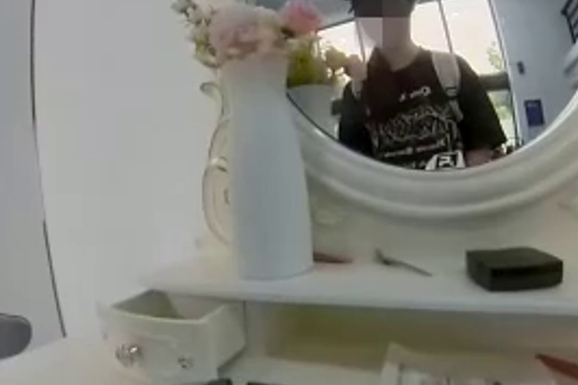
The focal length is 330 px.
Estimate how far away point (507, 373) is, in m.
0.232
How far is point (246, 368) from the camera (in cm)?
32.8
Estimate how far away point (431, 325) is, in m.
0.318
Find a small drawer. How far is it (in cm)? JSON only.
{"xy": [161, 338], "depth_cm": 28.8}
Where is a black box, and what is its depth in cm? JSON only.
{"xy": [505, 268], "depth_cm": 20.7}
